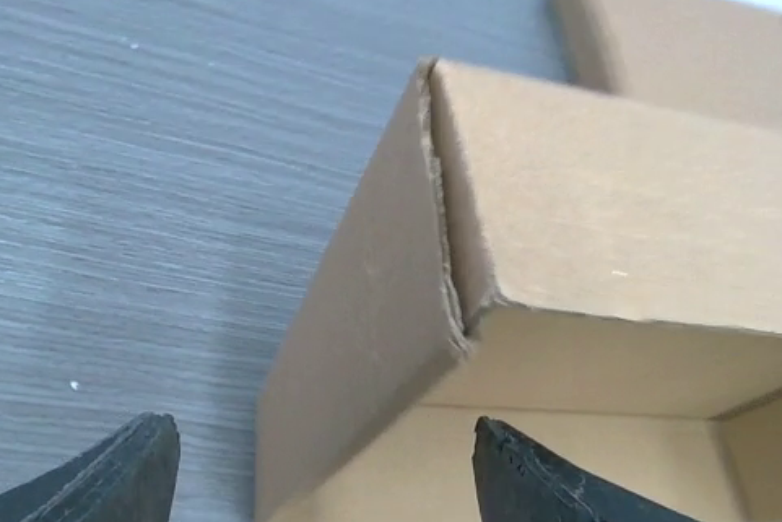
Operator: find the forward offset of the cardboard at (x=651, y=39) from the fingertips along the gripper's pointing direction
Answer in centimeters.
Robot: 34.4 centimeters
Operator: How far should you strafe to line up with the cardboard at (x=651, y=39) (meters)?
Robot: right: 0.212 meters
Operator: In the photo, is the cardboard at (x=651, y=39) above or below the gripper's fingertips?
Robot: above
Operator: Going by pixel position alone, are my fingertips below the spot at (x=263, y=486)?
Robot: no
